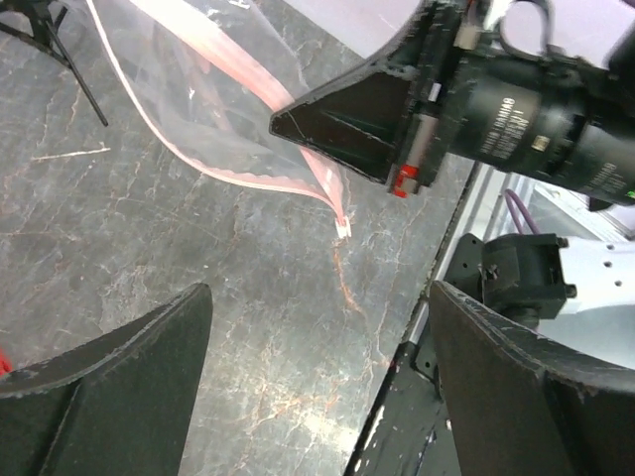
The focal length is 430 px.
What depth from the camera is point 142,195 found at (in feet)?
1.42

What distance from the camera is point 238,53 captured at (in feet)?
0.73

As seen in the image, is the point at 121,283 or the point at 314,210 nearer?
the point at 121,283

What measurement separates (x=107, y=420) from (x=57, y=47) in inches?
20.22

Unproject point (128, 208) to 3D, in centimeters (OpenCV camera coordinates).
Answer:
(-18.6, -2.9, 42.4)

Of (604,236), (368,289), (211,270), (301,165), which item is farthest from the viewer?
(604,236)

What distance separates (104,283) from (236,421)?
173 mm

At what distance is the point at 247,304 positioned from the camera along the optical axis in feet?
1.41

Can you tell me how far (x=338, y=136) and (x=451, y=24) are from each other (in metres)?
0.09

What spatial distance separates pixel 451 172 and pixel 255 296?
33.5 centimetres

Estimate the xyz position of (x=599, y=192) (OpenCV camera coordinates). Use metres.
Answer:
(0.146, -0.023, 0.217)

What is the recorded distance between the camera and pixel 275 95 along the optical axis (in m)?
0.25

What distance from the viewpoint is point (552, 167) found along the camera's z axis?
8.40 inches

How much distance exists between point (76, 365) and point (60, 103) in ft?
1.48

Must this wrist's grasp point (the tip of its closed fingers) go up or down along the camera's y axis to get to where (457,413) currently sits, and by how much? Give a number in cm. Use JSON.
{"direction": "down", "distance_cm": 2.8}

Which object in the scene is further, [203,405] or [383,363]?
[383,363]

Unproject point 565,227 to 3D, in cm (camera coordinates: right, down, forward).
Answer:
(37.3, -1.6, 63.8)

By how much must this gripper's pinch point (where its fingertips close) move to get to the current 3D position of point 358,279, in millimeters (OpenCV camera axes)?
(46, 27, 333)

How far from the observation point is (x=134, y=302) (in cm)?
39.3

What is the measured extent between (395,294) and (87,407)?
44.1 centimetres

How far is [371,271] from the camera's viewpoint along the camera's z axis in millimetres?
492

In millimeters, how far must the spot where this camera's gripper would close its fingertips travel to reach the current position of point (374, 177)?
117

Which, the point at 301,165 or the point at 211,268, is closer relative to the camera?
the point at 301,165

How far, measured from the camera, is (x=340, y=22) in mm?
631

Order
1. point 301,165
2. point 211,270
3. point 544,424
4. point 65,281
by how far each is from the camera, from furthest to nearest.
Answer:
point 211,270 → point 65,281 → point 301,165 → point 544,424

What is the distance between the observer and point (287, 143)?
26.8 centimetres

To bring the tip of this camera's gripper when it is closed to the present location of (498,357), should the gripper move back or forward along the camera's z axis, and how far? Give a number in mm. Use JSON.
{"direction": "back", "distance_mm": 61}
